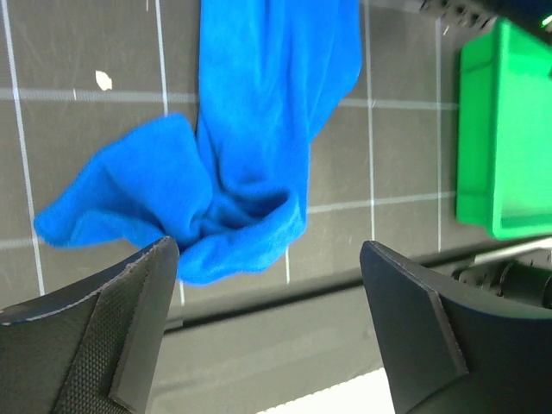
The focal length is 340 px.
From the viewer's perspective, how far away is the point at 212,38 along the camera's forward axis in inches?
11.16

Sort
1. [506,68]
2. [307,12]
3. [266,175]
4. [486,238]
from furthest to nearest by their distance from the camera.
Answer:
[486,238] → [506,68] → [307,12] → [266,175]

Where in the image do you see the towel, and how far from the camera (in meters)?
(250, 129), 0.297 meters

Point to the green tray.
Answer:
[504, 129]

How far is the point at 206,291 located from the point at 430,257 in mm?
279

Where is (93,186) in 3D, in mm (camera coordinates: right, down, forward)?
(-142, -17, 261)

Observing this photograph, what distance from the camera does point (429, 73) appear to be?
0.398 metres

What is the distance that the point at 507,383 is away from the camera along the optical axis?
2.41 inches

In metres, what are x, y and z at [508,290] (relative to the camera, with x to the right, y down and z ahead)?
(0.305, 0.107, 0.441)

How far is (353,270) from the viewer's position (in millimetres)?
373

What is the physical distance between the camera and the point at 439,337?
81 mm

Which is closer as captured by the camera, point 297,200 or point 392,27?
point 297,200

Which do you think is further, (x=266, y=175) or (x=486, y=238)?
(x=486, y=238)

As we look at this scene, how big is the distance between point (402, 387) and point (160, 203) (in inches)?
7.70

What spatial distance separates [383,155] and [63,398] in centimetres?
36.3

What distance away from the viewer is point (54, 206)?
0.255 meters

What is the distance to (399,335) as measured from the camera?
107 mm

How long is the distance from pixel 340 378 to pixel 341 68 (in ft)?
1.080

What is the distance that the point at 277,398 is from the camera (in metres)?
0.343
